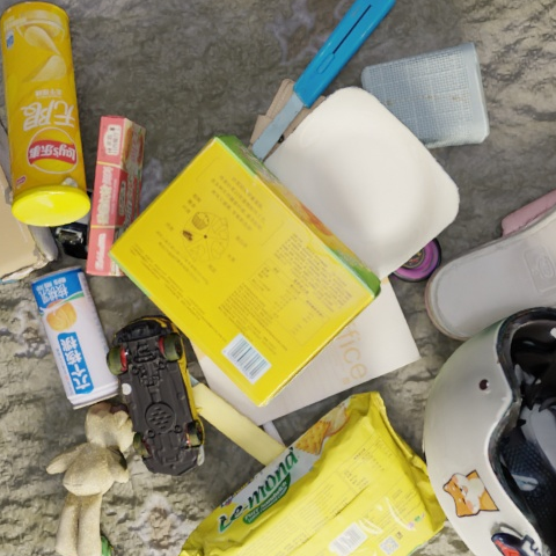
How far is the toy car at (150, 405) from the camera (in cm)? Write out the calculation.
Opposite edges: (140, 317), (174, 475)
True size ≈ 15.5 cm
Apparent size = √((174 - 140)² + (475 - 317)²) = 162 px
Focal length ≈ 1060 px
Distance from the camera = focal length × true size / apparent size = 1060 × 15.5 / 162 = 101.4 cm
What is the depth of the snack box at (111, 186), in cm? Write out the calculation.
Opposite edges: (125, 117), (108, 276)
True size ≈ 15.7 cm
Apparent size = √((125 - 108)² + (276 - 117)²) = 160 px
Distance from the camera = focal length × true size / apparent size = 1060 × 15.7 / 160 = 104.0 cm
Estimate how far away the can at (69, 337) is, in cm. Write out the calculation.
Opposite edges: (54, 272), (98, 402)
True size ≈ 13.6 cm
Apparent size = √((98 - 54)² + (402 - 272)²) = 137 px
Distance from the camera = focal length × true size / apparent size = 1060 × 13.6 / 137 = 105.2 cm
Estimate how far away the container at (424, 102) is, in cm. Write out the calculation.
Opposite edges: (361, 86), (478, 59)
True size ≈ 11.7 cm
Apparent size = √((478 - 361)² + (86 - 59)²) = 120 px
Distance from the camera = focal length × true size / apparent size = 1060 × 11.7 / 120 = 103.3 cm
